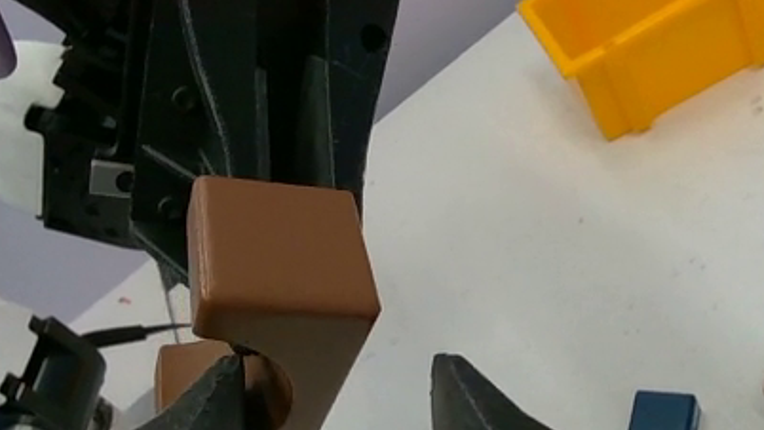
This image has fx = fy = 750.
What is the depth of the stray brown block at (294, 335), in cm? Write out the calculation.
Actual size ≈ 2.9 cm
Endpoints: (192, 315), (360, 349)
Size in pixels = sqrt((360 - 192)^2 + (349 - 315)^2) = 171 px
Depth = focal length * actual size / size in pixels = 750 * 2.9 / 171 = 12.7 cm
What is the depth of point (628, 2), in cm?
59.5
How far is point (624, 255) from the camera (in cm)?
47.8
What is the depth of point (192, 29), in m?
0.168
